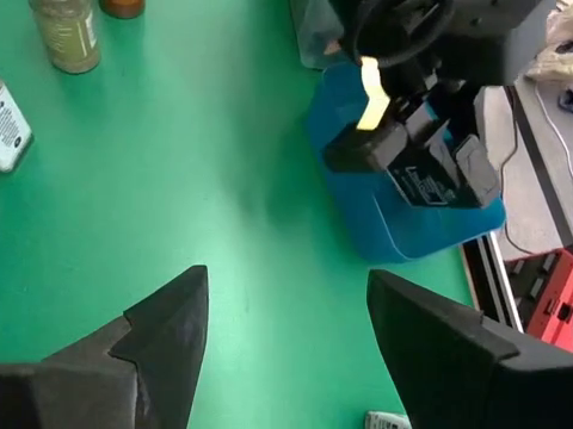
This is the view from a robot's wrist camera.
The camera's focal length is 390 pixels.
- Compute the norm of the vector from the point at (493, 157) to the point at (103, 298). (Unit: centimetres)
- 173.2 centimetres
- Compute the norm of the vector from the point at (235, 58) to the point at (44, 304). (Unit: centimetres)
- 29.0 centimetres
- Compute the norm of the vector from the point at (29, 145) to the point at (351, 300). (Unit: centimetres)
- 30.9 centimetres
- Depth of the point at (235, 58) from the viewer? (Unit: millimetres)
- 398 millimetres
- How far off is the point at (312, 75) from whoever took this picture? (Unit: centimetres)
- 42.4 centimetres
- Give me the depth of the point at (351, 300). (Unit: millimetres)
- 358 millimetres
